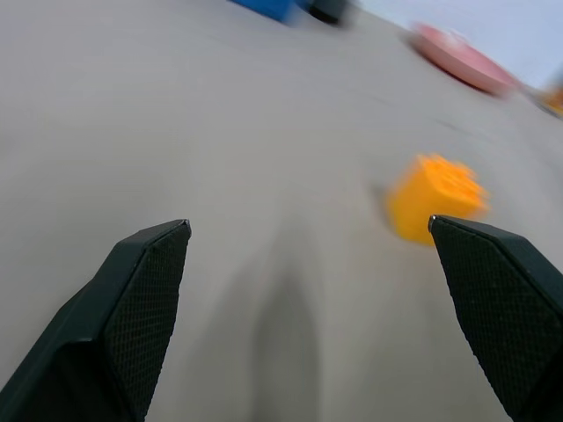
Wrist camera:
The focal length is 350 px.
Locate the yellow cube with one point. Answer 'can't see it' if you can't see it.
(435, 198)
